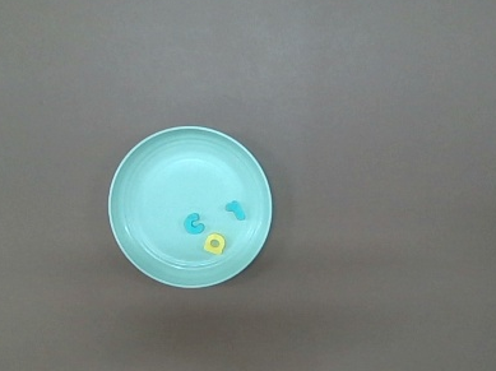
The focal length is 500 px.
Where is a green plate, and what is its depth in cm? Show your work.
Pixel: (182, 172)
Endpoints: (132, 149), (248, 264)
Size in the image = √((248 − 132)² + (264 − 149)²) = 163 px
Actual size ≈ 19.8 cm
Distance from the camera = focal length × actual size / size in the image = 500 × 19.8 / 163 = 60.7 cm
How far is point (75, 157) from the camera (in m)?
0.62
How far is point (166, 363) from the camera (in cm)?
65.7
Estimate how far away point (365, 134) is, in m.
0.61
